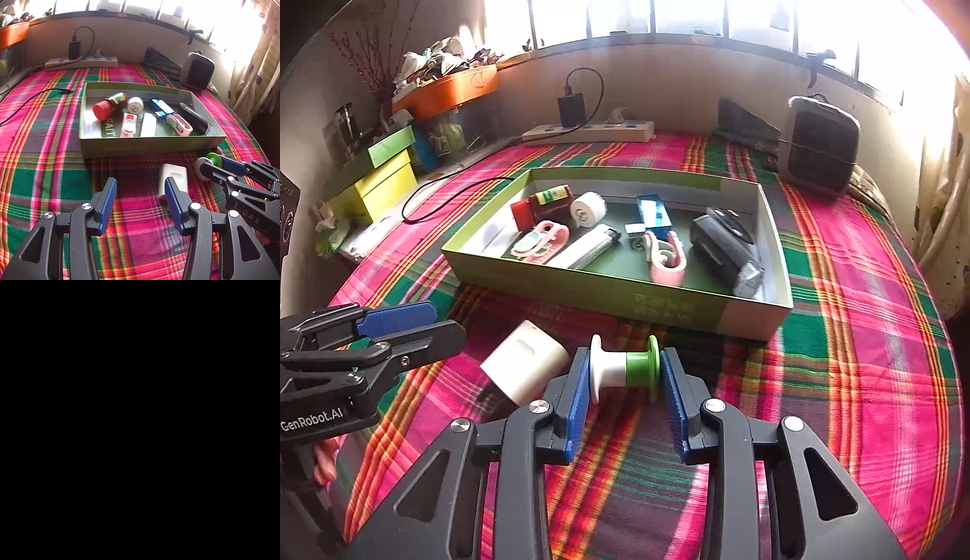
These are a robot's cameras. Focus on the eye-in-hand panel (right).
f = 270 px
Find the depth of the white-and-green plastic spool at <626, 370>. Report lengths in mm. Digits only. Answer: 112
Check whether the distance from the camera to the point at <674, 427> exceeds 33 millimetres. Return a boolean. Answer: True
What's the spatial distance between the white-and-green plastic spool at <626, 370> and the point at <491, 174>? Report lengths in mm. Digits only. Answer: 401
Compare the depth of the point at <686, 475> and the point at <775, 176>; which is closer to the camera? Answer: point at <686, 475>
